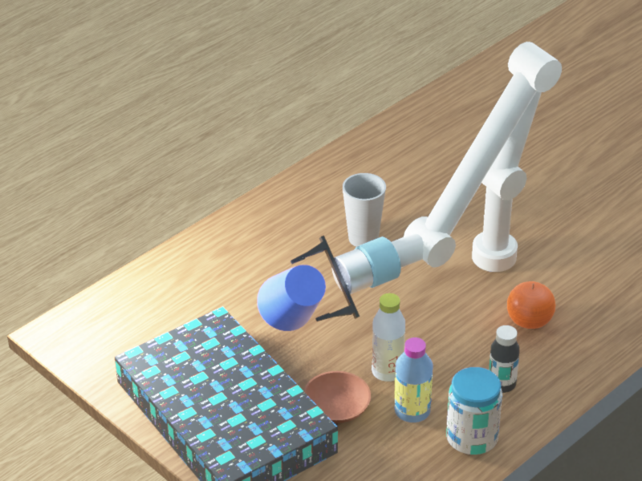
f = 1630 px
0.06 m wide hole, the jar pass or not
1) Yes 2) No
2

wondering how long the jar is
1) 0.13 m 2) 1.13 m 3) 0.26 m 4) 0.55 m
1

